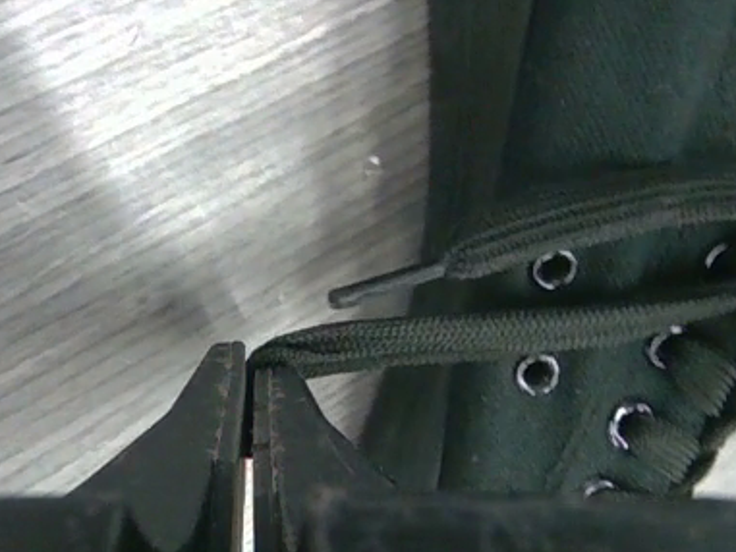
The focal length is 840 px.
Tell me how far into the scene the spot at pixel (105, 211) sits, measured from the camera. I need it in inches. About 5.3 in.
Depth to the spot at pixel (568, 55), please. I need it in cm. That's 13.2 cm.
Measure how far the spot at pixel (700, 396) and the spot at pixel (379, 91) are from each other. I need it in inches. That's roughly 3.3 in.
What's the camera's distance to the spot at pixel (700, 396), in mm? It's about 166 mm away.
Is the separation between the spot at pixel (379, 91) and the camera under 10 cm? no
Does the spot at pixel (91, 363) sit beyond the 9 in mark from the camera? no
